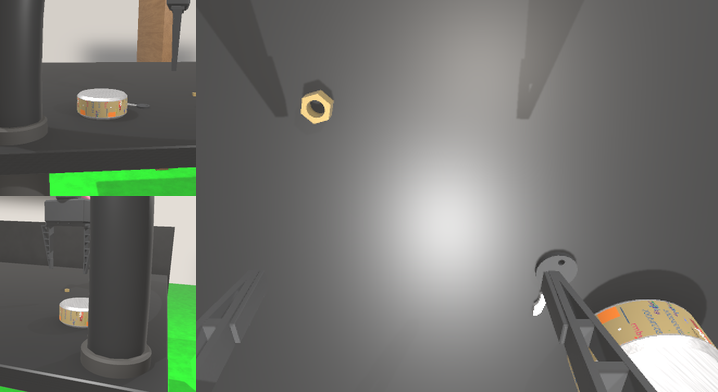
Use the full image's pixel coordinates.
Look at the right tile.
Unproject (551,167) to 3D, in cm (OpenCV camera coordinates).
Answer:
(4.9, -1.5, 20.7)

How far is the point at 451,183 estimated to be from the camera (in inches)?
8.20

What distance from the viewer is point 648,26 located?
174mm

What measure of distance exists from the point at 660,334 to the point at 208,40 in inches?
10.74

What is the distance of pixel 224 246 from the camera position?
0.221m

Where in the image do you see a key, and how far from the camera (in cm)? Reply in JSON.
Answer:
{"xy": [554, 265], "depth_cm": 23.5}

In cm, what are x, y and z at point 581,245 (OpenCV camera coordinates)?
(7.1, 2.8, 23.3)

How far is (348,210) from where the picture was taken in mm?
213

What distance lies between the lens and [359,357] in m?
0.272

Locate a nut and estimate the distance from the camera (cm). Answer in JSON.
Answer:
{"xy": [314, 114], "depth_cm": 18.1}

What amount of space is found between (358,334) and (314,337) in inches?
1.18

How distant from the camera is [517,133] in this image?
0.196m

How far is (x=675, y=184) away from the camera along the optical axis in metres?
0.216

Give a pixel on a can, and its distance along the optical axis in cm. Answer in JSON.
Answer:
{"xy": [665, 353], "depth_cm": 22.9}

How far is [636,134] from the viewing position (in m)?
0.200

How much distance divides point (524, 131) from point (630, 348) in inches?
5.39
